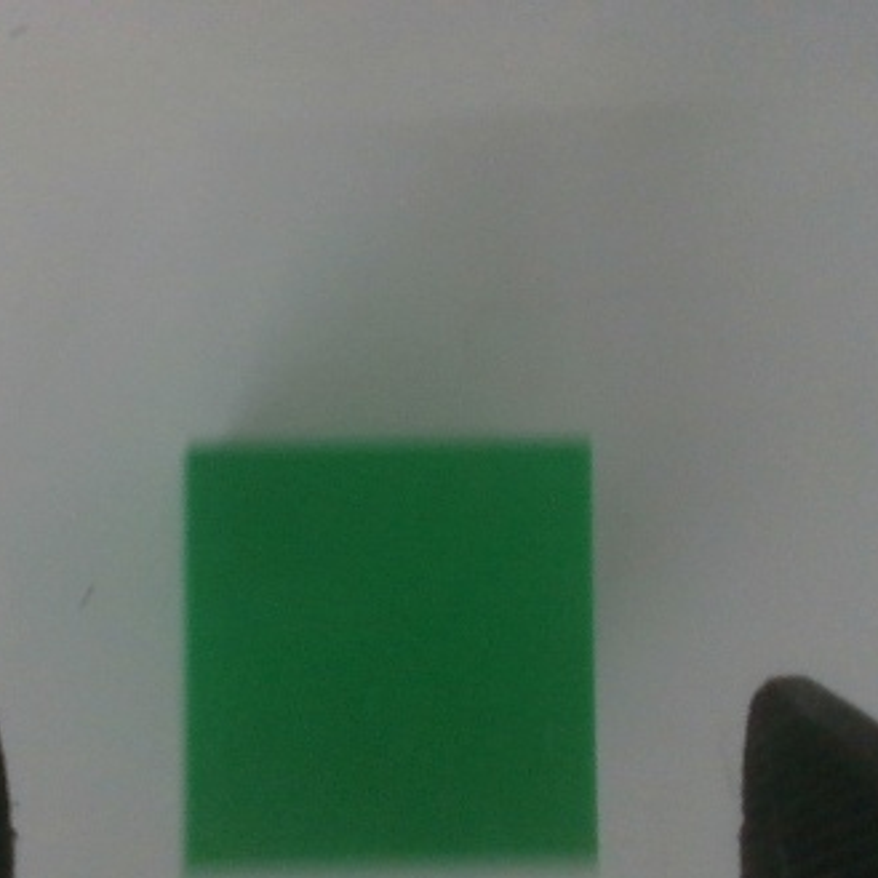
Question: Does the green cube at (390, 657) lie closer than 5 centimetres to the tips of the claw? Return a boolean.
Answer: true

